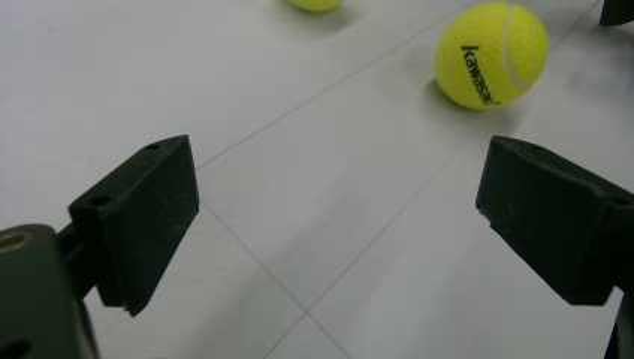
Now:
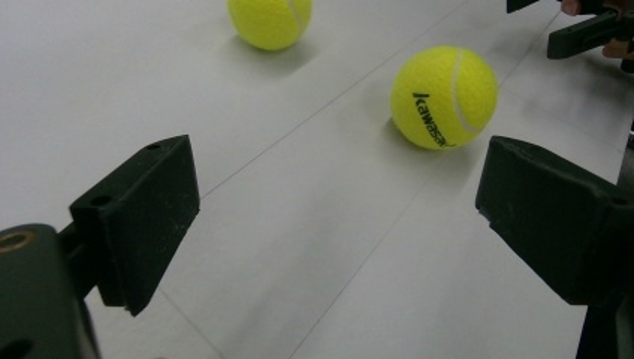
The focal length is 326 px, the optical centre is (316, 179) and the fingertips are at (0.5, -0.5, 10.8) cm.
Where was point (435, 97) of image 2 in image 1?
[485, 49]
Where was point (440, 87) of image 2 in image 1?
[491, 39]
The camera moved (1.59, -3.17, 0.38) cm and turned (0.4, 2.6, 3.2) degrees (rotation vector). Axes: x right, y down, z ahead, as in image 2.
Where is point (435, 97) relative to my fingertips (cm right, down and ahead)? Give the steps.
Match in image 1: (485, 49)
Lens distortion: small
Without the rotation = (485, 49) rotated by (-0.4, -2.6, -3.2) degrees = (459, 46)
Disparity in y = 46 - 97 = -51 px
Pixels from centre = 46 - 179 = -133 px
Depth = (focal length · move down - pixels from centre · move ahead) / disparity = (326 · (-3.17) - (-133) · 0.38) / (-51) = (-1033.42 - (-50.54)) / (-51) = -982.88 / (-51) = 19.3 cm
Right of the camera = (x - centre x) · depth / focal length = (435 - 316) · 19.3 / 326 = 7.0 cm
Down from the camera = (y - centre y) · depth / focal length = (97 - 179) · 19.3 / 326 = -4.9 cm
From the fingertips = (right, down, depth) - fingertips = (7.0, -4.9, 19.3) - (0.5, -0.5, 10.8) = (6.5, -4.4, 8.5) cm
Between the fingers? no
